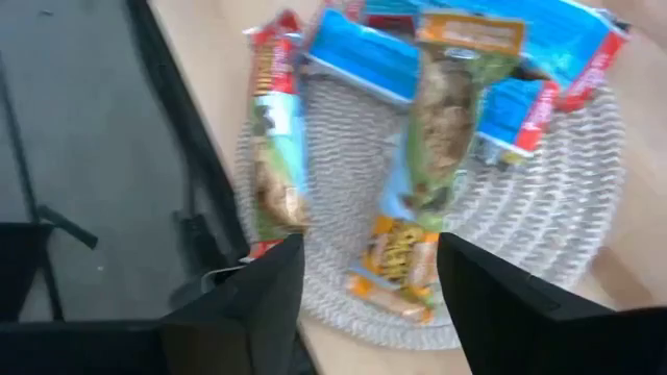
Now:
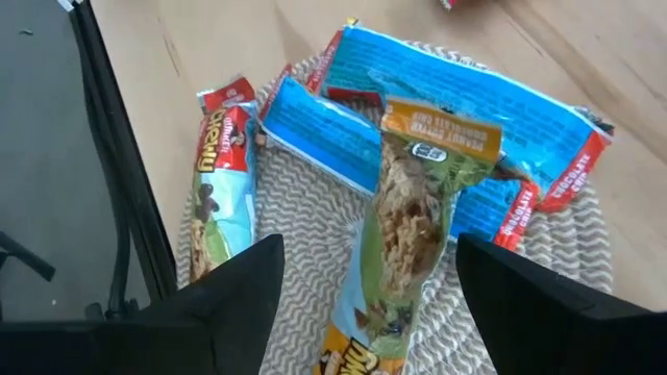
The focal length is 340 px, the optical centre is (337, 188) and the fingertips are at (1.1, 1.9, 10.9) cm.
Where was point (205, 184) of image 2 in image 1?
[261, 106]
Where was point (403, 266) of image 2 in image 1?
[441, 149]
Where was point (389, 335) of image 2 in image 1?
[428, 212]
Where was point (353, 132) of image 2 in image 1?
[392, 50]
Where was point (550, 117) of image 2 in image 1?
[570, 19]
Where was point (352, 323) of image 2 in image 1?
[396, 207]
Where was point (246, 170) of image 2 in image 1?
[296, 94]
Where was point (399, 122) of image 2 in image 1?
[433, 32]
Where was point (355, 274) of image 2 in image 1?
[398, 167]
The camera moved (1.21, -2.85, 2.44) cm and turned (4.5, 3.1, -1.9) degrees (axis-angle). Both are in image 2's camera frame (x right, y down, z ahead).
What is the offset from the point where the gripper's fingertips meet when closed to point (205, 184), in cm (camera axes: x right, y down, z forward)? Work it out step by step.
Same point in image 1: (261, 106)
Lens distortion: small
Corrected for the turn = (261, 106) rotated by (-4.5, -3.1, 1.9) degrees = (245, 130)
Parallax in y = 130 − 184 = -54 px
Pixels from centre = 130 − 188 = -58 px
Depth = (focal length × move down − pixels from centre × move ahead) / parallax = (340 × (-2.85) − (-58) × 2.44) / (-54) = (-969 − (-141.52)) / (-54) = -827.48 / (-54) = 15.3 cm
Right of the camera = (x − centre x) × depth / focal length = (205 − 337) × 15.3 / 340 = -5.9 cm
Down from the camera = (y − centre y) × depth / focal length = (184 − 188) × 15.3 / 340 = -0.2 cm
Offset = (right, down, depth) − fingertips = (-5.9, -0.2, 15.3) − (1.1, 1.9, 10.9) = (-7.0, -2.1, 4.4) cm
Is that point where the fingertips would close? no
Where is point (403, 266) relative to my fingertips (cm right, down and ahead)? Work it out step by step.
Same point in image 1: (441, 149)
Lens distortion: small
Corrected for the turn = (441, 149) rotated by (-4.5, -3.1, 1.9) degrees = (421, 179)
Parallax in y = 179 − 266 = -87 px
Pixels from centre = 179 − 188 = -9 px
Depth = (focal length × move down − pixels from centre × move ahead) / parallax = (340 × (-2.85) − (-9) × 2.44) / (-87) = (-969 − (-21.96)) / (-87) = -947.04 / (-87) = 10.9 cm
Right of the camera = (x − centre x) × depth / focal length = (403 − 337) × 10.9 / 340 = 2.1 cm
Down from the camera = (y − centre y) × depth / focal length = (266 − 188) × 10.9 / 340 = 2.5 cm
Offset = (right, down, depth) − fingertips = (2.1, 2.5, 10.9) − (1.1, 1.9, 10.9) = (1.0, 0.6, 0.0) cm
Is that point where the fingertips would close? yes
